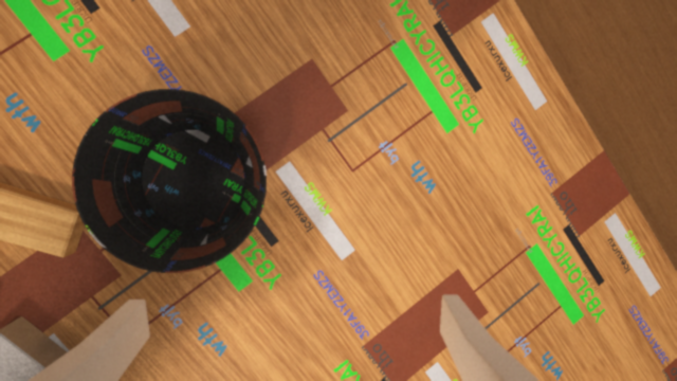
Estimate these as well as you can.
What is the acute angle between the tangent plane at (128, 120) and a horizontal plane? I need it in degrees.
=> 78 degrees.
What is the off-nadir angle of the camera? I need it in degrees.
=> 11 degrees.
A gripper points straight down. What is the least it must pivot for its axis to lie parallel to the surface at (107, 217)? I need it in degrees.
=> 12 degrees.
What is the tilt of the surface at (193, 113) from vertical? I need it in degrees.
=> 13 degrees.
